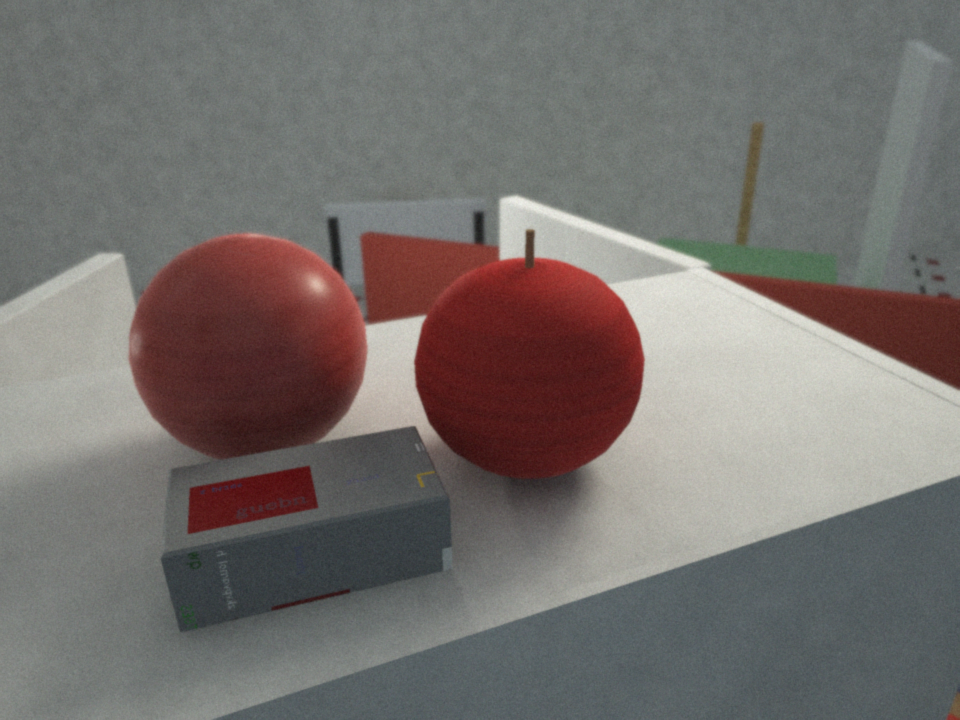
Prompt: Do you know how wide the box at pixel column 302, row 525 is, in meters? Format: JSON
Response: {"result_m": 0.039}

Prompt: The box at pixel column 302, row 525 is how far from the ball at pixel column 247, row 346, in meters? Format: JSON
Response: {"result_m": 0.050}

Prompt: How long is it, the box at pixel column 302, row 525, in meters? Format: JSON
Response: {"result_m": 0.062}

